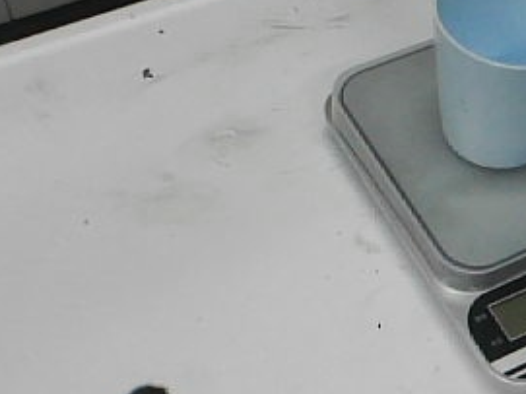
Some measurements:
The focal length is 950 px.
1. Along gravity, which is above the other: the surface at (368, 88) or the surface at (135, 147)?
surface at (368, 88)
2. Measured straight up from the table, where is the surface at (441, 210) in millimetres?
37
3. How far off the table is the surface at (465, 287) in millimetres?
25
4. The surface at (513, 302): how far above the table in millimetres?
23
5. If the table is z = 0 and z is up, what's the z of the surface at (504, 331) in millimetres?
22
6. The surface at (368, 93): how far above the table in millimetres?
38
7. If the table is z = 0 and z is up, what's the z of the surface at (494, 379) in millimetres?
0
